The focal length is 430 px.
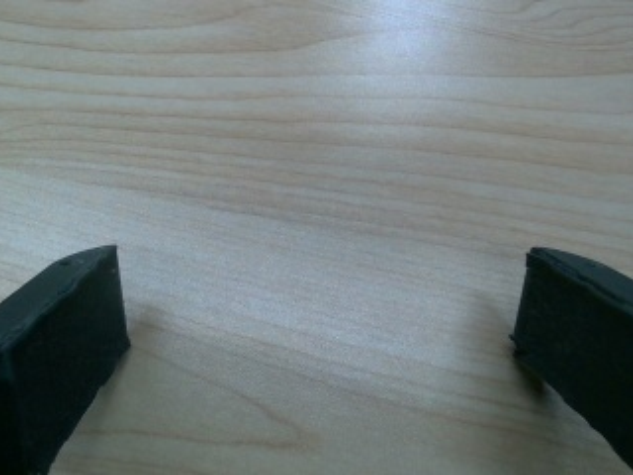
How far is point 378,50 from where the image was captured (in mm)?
144

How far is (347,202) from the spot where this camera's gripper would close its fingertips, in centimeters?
1.8

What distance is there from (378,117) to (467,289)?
0.057 m

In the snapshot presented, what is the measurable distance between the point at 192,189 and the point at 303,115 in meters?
0.040

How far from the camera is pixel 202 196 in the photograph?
0.114 m

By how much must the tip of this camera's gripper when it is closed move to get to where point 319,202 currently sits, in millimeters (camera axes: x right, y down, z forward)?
(0, -16, 3)

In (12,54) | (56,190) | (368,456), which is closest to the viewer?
(368,456)

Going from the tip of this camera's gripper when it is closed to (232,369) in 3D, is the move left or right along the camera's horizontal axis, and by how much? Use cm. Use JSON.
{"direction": "left", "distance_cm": 1.9}

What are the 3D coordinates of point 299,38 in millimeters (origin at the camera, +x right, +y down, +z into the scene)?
(-6, -67, 145)

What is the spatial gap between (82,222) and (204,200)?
1.28 inches

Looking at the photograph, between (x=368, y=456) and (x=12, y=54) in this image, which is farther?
(x=12, y=54)

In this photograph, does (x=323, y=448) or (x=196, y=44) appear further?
(x=196, y=44)

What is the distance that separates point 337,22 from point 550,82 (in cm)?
7.2

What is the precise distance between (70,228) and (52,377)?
5.8 cm

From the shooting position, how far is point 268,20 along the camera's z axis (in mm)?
149

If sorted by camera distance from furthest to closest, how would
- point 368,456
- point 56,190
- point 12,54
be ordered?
1. point 12,54
2. point 56,190
3. point 368,456

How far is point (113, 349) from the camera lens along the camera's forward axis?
8.3cm

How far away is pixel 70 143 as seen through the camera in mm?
120

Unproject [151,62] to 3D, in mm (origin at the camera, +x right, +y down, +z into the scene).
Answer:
(-54, -57, 137)

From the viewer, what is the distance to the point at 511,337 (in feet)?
0.334

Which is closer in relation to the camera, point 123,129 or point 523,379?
point 523,379

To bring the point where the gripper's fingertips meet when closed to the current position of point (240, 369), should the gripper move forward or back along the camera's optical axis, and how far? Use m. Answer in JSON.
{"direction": "back", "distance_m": 0.018}

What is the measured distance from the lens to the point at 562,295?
0.249ft

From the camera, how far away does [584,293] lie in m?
0.071

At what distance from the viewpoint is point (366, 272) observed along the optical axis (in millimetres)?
107

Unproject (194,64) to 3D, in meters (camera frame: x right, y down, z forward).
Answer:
(-0.040, -0.056, 0.137)

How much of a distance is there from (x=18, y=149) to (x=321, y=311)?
99 mm
